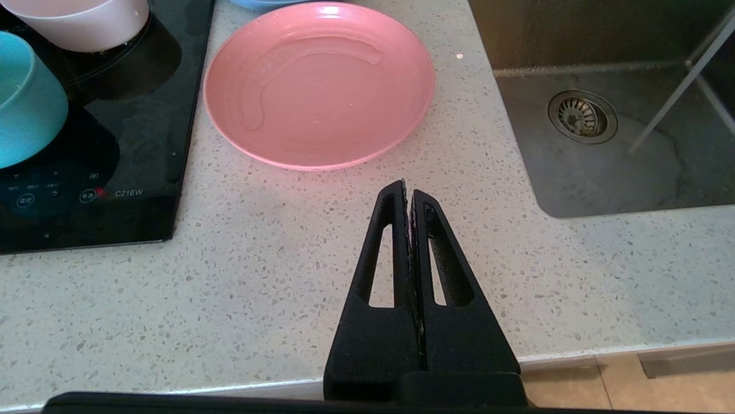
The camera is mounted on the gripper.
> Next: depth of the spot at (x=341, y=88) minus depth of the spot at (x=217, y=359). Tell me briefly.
About 11.3 centimeters.
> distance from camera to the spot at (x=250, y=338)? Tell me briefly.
25.7 centimeters.
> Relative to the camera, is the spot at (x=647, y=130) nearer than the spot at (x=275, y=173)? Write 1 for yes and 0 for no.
0
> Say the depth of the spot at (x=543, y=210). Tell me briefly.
Around 30.1 centimeters.
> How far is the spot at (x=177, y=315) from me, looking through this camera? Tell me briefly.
Roughly 26.4 centimeters.
